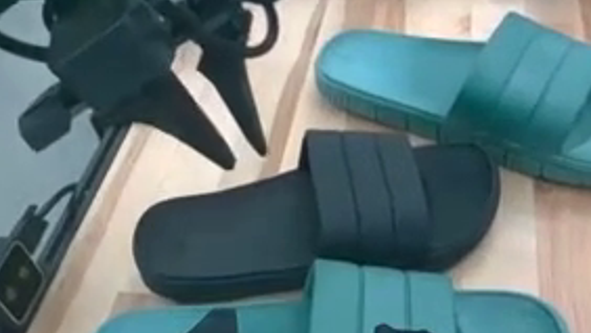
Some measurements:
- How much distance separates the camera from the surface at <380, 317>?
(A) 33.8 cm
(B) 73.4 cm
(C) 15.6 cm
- (A) 33.8 cm
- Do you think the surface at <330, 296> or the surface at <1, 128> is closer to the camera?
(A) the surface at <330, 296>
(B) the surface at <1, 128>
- (A) the surface at <330, 296>
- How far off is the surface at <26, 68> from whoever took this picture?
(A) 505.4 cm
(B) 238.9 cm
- (B) 238.9 cm
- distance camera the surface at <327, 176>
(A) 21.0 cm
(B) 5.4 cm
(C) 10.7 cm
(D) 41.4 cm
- (D) 41.4 cm
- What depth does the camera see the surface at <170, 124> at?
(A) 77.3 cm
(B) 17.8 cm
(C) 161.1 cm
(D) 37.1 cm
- (D) 37.1 cm
